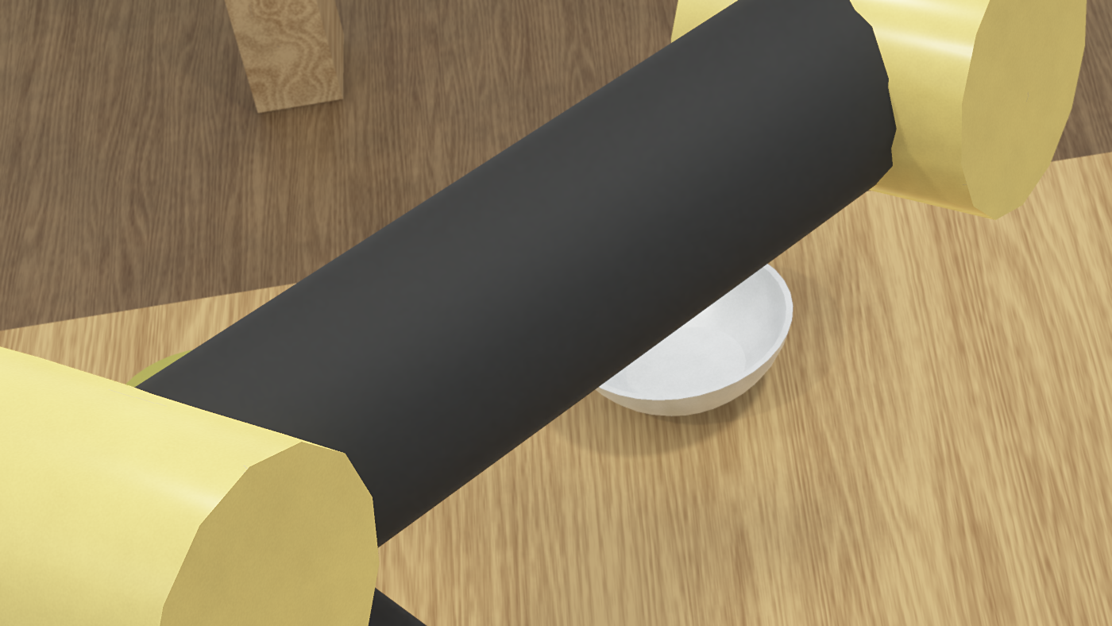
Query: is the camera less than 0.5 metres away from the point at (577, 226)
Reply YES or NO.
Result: NO
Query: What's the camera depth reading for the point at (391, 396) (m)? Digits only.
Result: 0.83
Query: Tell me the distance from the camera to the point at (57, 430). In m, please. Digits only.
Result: 0.78
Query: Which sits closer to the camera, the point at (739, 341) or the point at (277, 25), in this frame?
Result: point at (739, 341)
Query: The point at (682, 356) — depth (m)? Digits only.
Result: 1.43
